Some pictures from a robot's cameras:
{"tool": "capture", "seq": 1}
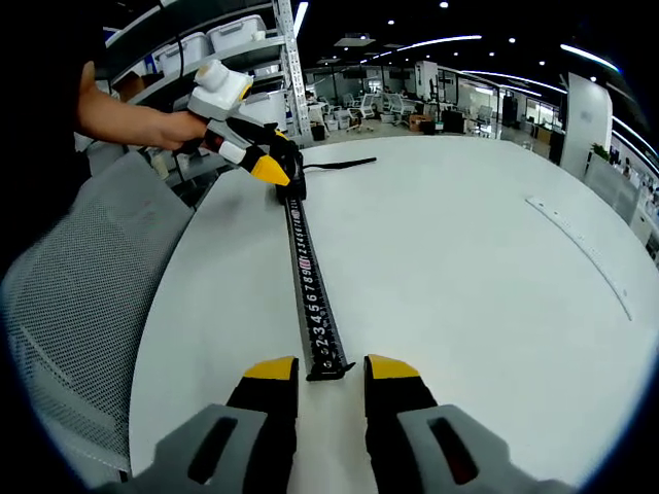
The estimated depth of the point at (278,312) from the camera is 17.6cm.
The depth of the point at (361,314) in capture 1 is 16.6cm.
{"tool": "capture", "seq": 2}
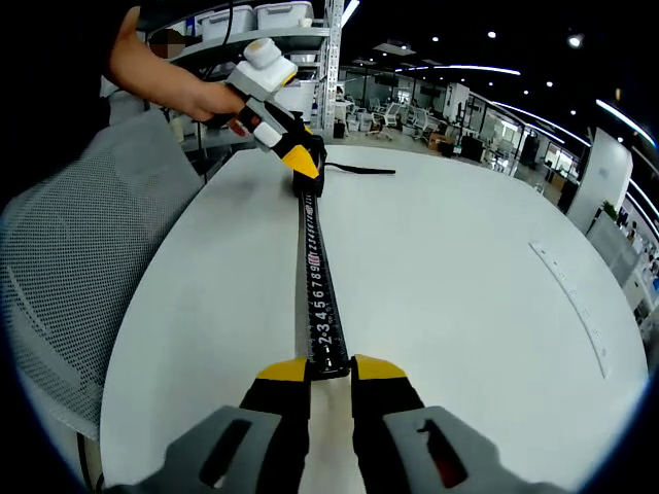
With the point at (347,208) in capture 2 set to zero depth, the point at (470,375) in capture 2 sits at -16.9cm.
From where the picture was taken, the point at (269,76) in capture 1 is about 150.8cm away.
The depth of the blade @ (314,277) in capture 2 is 17.9cm.
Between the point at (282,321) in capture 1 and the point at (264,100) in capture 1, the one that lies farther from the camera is the point at (264,100) in capture 1.
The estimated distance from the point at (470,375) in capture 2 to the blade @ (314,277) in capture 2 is 15.6cm.
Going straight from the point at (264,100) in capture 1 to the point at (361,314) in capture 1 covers 120.6cm.
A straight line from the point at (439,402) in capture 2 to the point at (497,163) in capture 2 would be 594.5cm long.
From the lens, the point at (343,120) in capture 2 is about 378.7cm away.
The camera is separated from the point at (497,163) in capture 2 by 386.8cm.
